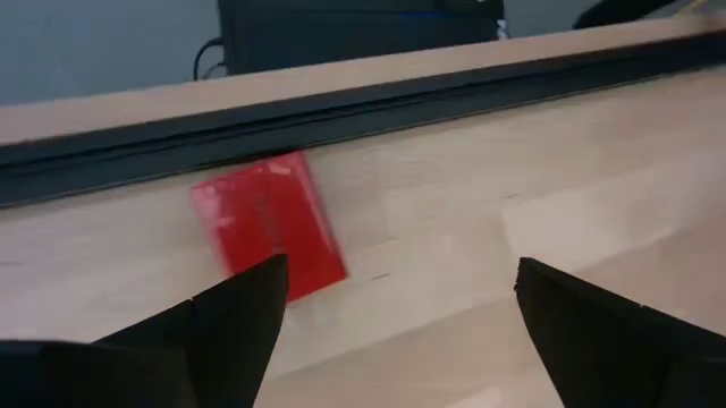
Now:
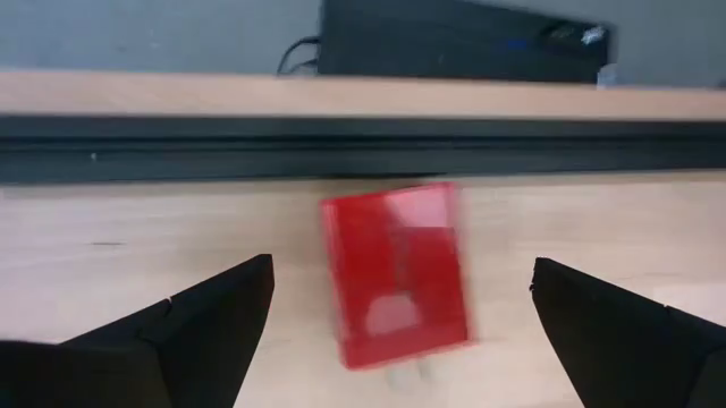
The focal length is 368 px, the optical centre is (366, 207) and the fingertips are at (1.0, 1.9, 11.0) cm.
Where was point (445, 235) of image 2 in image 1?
[301, 198]
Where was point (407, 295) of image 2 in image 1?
[281, 251]
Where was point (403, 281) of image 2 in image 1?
[275, 242]
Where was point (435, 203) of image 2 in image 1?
[288, 172]
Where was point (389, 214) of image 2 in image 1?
[252, 189]
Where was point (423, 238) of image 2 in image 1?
[284, 203]
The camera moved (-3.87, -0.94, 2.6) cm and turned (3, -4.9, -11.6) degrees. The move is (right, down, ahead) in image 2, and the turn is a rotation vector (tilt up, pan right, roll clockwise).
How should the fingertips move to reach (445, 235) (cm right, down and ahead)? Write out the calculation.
Same point in image 1: (301, 198)
Lens distortion: small
Corrected for the turn = (301, 198) rotated by (-3, 4.9, 11.6) degrees = (334, 208)
Disparity in x = 334 - 445 = -111 px
Pixels from centre = 334 - 366 = -32 px
Depth = (focal length · move right - pixels from centre · move ahead) / disparity = (368 · (-3.87) - (-32) · 2.6) / (-111) = (-1424.16 - (-83.2)) / (-111) = -1340.96 / (-111) = 12.1 cm
Right of the camera = (x - centre x) · depth / focal length = (445 - 366) · 12.1 / 368 = 2.6 cm
Down from the camera = (y - centre y) · depth / focal length = (235 - 207) · 12.1 / 368 = 0.9 cm
From the fingertips = (right, down, depth) - fingertips = (2.6, 0.9, 12.1) - (1.0, 1.9, 11.0) = (1.6, -1.0, 1.1) cm
Between the fingers? maybe
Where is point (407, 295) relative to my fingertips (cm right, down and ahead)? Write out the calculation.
Same point in image 1: (281, 251)
Lens distortion: small
Corrected for the turn = (281, 251) rotated by (-3, 4.9, 11.6) degrees = (304, 255)
Disparity in x = 304 - 407 = -103 px
Pixels from centre = 304 - 366 = -62 px
Depth = (focal length · move right - pixels from centre · move ahead) / disparity = (368 · (-3.87) - (-62) · 2.6) / (-103) = (-1424.16 - (-161.2)) / (-103) = -1262.96 / (-103) = 12.3 cm
Right of the camera = (x - centre x) · depth / focal length = (407 - 366) · 12.3 / 368 = 1.4 cm
Down from the camera = (y - centre y) · depth / focal length = (295 - 207) · 12.3 / 368 = 2.9 cm
From the fingertips = (right, down, depth) - fingertips = (1.4, 2.9, 12.3) - (1.0, 1.9, 11.0) = (0.4, 1.0, 1.3) cm
Between the fingers? maybe
